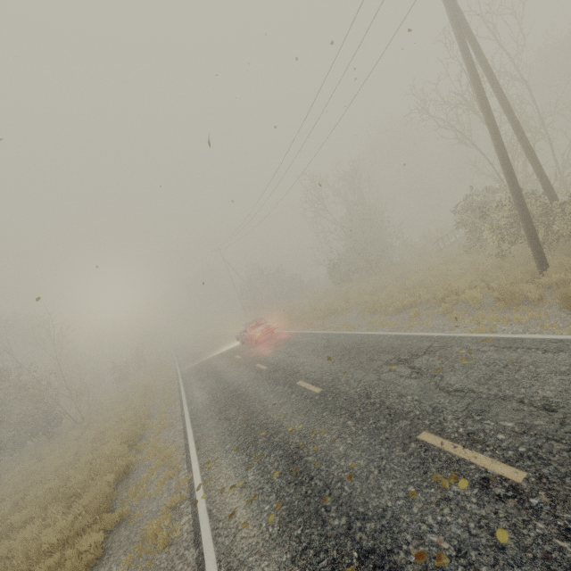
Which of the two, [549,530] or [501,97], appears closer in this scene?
[549,530]

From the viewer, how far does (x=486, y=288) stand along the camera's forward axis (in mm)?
10125

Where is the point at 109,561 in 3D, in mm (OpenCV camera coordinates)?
(-3477, 5448, 5633)

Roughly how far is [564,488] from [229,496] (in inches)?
202

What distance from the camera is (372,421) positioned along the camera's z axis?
18.3 feet

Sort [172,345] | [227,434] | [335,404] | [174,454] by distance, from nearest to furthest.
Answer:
[335,404] < [227,434] < [174,454] < [172,345]

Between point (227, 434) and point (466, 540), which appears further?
point (227, 434)

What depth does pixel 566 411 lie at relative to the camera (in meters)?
3.89

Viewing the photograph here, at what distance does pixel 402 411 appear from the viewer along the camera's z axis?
5449mm

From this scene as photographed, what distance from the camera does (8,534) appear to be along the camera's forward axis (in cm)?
874

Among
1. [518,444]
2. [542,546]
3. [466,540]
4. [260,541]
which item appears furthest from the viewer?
[260,541]

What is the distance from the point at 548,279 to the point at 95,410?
27.5 meters

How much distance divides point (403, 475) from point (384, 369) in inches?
137

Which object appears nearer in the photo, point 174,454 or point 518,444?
point 518,444

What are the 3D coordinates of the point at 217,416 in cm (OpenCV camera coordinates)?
(-236, 452, 987)

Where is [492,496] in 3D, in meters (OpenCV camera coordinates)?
(2.37, 2.43, 3.28)

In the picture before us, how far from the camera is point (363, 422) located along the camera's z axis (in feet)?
18.6

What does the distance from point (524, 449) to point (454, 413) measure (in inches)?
46.1

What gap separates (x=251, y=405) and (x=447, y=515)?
22.2 feet

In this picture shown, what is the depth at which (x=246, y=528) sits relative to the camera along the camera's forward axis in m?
4.58

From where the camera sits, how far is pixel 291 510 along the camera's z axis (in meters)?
4.47

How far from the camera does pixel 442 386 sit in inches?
222
